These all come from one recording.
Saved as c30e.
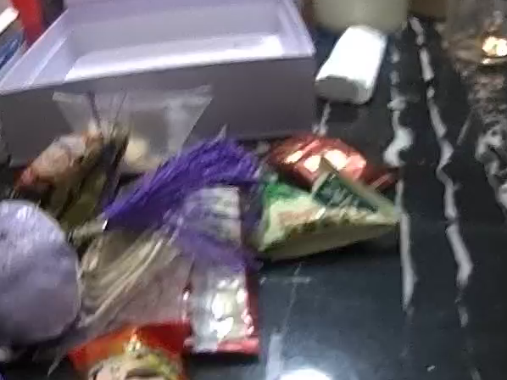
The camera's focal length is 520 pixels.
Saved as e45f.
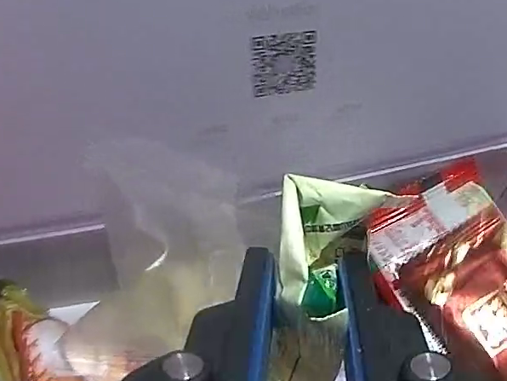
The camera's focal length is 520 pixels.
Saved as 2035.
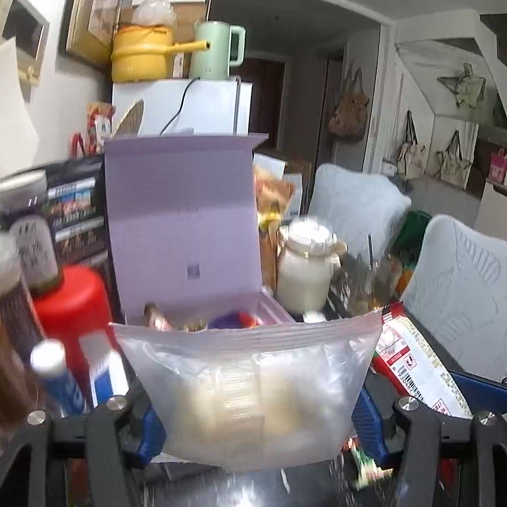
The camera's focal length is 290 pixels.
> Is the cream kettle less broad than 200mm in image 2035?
yes
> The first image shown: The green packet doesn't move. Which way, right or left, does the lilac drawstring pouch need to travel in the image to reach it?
right
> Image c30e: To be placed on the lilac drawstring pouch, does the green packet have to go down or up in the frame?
down
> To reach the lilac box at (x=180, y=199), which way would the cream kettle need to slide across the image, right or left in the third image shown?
left
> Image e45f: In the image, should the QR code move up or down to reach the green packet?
down
